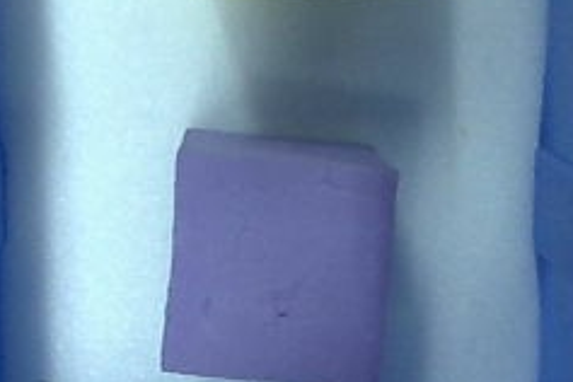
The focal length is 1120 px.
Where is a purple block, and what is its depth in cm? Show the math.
Position in the image: (281, 230)
Opposite edges: (268, 379), (290, 140)
Size in the image = √((290 − 268)² + (379 − 140)²) = 240 px
Real size ≈ 6.5 cm
Depth = focal length × real size / size in the image = 1120 × 6.5 / 240 = 30.3 cm
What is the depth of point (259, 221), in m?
0.301
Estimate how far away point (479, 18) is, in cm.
34.6
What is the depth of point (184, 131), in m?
0.351
